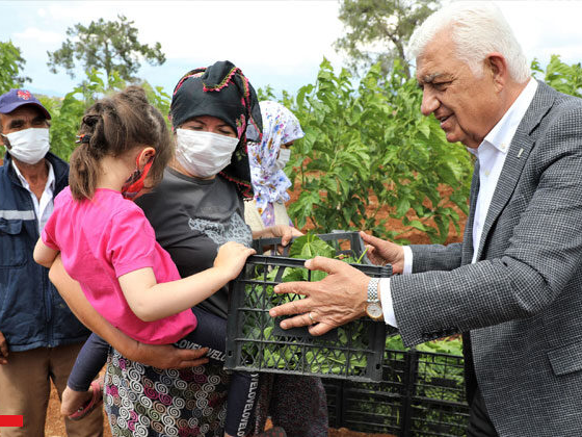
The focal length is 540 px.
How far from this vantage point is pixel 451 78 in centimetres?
163

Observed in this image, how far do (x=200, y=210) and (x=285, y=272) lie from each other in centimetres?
43

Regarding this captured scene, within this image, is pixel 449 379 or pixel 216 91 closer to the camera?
pixel 216 91

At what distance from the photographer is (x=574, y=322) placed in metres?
1.53

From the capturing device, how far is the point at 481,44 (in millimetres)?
1571

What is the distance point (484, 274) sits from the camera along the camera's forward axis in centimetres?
142

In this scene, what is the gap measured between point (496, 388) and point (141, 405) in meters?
1.20

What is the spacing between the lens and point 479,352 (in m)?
1.74

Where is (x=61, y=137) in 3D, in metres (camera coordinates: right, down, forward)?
(-2.58, -0.91, 6.17)

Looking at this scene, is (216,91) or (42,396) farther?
(42,396)

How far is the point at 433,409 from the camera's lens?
3.18 metres

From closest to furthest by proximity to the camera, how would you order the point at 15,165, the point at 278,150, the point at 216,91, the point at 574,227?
the point at 574,227 < the point at 216,91 < the point at 15,165 < the point at 278,150

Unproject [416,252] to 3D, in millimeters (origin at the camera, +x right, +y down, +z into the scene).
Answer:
(533, 143, 2286)

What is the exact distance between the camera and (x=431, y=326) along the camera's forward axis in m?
1.47

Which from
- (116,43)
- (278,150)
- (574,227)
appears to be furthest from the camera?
(116,43)

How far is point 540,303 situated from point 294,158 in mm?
3082

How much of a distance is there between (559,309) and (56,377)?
257 cm

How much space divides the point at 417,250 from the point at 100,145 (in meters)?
1.33

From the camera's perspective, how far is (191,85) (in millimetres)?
1986

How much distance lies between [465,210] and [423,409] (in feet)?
5.49

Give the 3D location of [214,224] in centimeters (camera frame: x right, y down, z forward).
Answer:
(-27, 2, 196)

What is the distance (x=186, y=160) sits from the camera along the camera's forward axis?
199 cm

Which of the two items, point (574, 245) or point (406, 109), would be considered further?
point (406, 109)
